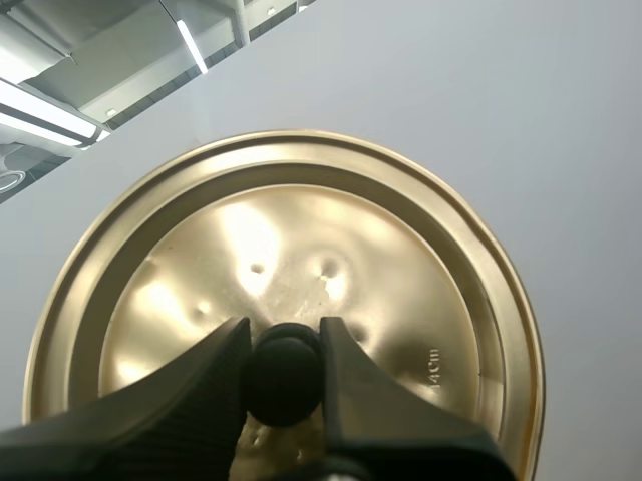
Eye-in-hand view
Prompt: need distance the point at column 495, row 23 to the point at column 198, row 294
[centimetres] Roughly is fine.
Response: Approximately 33 cm.

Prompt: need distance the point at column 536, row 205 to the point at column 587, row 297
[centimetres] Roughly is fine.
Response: Approximately 7 cm.

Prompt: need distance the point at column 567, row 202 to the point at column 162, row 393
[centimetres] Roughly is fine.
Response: Approximately 29 cm.

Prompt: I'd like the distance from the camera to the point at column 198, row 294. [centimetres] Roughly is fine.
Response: Approximately 15 cm.

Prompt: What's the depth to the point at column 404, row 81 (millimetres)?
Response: Approximately 310 mm.

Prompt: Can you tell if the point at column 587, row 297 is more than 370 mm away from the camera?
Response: No.

